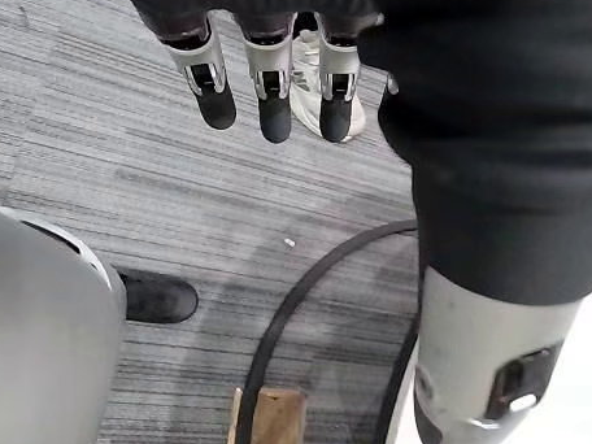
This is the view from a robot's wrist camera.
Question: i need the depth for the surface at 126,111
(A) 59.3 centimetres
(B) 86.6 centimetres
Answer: (A) 59.3 centimetres

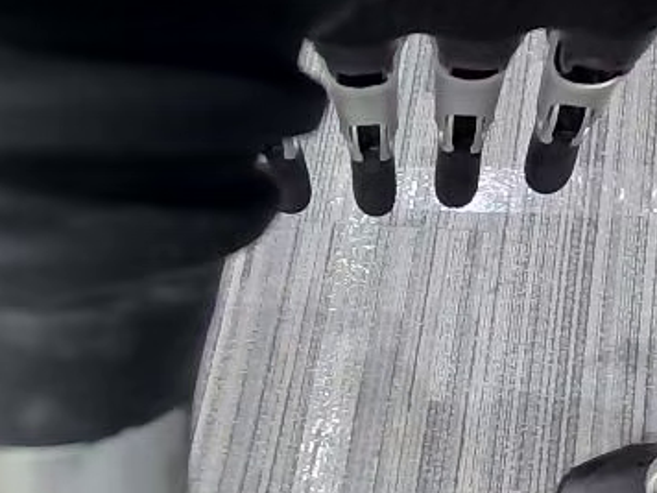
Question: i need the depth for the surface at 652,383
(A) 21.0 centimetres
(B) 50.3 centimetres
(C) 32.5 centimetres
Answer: (B) 50.3 centimetres

